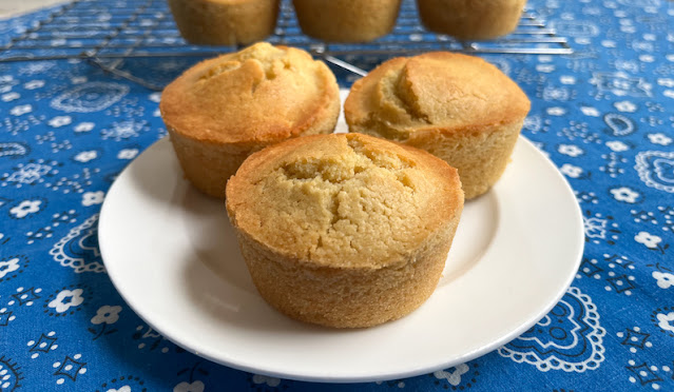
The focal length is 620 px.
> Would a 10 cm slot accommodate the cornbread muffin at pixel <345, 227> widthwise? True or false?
true
